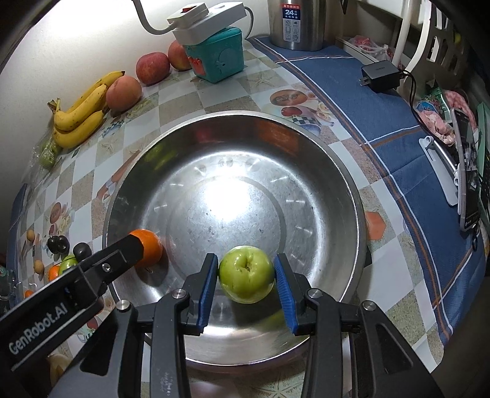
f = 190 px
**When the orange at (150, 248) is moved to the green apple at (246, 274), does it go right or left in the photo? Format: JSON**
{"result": "right"}

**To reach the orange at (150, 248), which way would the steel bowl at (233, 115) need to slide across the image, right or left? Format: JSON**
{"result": "left"}

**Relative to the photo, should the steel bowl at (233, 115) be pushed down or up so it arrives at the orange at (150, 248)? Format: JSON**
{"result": "down"}

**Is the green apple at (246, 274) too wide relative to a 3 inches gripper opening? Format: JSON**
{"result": false}

